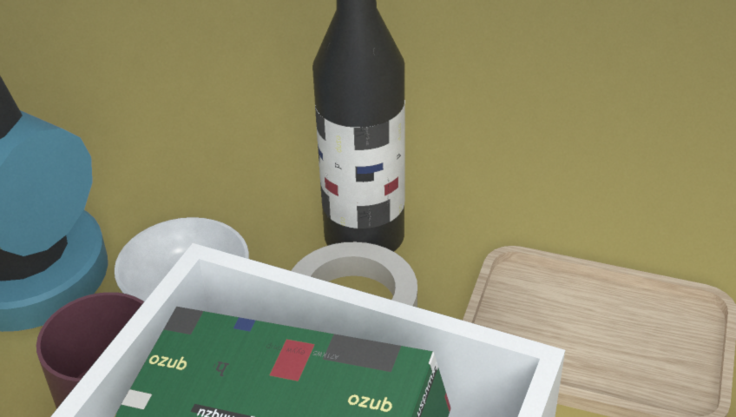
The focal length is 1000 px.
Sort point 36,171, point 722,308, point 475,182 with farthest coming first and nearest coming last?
point 475,182, point 722,308, point 36,171

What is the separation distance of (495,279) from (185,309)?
1.170 ft

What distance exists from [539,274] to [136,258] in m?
0.361

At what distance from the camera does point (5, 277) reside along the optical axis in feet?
2.797

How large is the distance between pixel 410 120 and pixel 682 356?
0.401 meters

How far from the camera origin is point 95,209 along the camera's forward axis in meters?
0.978

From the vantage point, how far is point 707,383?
31.23 inches

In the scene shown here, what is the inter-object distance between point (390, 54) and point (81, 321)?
0.323 meters

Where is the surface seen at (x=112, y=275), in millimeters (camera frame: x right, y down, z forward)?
(-232, 61, 907)

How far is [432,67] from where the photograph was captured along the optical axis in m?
1.159

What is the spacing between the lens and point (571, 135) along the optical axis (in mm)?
1052

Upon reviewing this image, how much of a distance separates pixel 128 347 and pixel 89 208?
39.6 centimetres

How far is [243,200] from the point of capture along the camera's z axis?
3.229 feet

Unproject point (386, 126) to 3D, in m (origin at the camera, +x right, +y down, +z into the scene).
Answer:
(0.015, -0.068, 0.825)

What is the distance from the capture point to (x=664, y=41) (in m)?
1.191

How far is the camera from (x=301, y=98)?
1117 mm

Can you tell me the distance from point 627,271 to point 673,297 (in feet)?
0.146

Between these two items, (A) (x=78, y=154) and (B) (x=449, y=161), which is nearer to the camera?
(A) (x=78, y=154)

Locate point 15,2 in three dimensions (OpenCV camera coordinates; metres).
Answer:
(-0.459, -0.268, 1.301)

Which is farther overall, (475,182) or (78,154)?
(475,182)

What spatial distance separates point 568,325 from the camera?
2.769 ft

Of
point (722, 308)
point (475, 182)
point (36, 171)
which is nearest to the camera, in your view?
point (36, 171)

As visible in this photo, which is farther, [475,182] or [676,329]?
[475,182]
